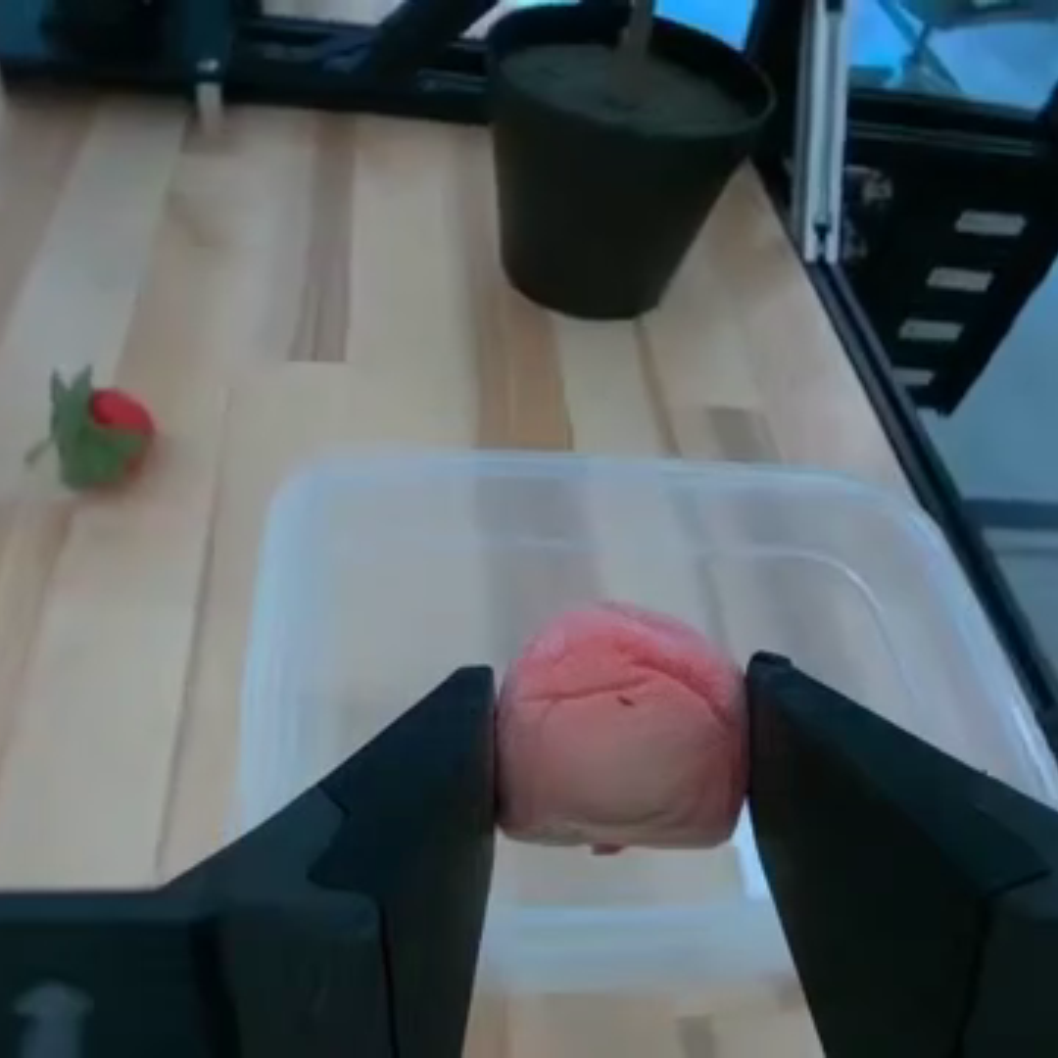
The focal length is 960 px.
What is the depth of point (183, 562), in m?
0.311
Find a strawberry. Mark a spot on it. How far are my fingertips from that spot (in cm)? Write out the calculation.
Where the fingertips would meet: pixel (615, 705), depth: about 11.0 cm
Strawberry: pixel (101, 427), depth: about 30.7 cm
Ahead = object depth - fingertip depth = 30.7 - 11.0 = 19.7 cm
Right of the fingertips: about -14.8 cm
Down from the fingertips: about -5.5 cm
Total distance = sqrt(ahead^2 + right^2 + down^2) = sqrt(19.7^2 + (-14.8)^2 + (-5.5)^2) = 25.2 cm
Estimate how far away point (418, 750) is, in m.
0.082
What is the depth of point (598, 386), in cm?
40.3
